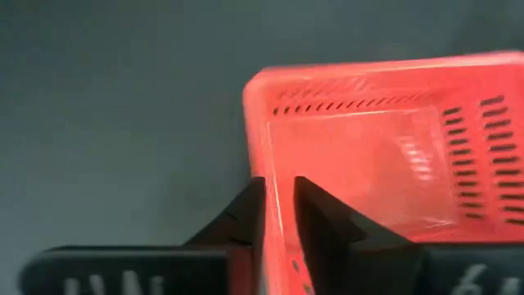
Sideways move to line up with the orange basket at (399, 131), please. right 7.6 centimeters
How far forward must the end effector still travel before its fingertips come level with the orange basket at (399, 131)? about 6.5 centimeters
